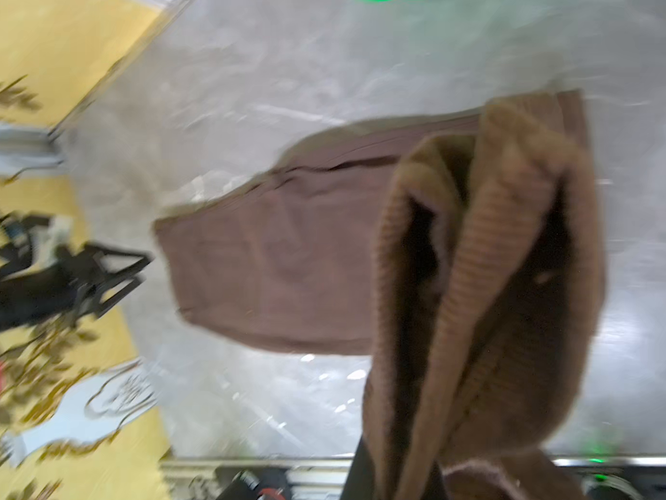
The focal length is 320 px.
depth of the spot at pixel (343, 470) 53.9 centimetres
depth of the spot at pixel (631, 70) 25.4 centimetres
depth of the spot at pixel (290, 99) 45.4 centimetres
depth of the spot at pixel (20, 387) 70.5 centimetres
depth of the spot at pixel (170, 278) 67.6 centimetres
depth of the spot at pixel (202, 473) 74.7 centimetres
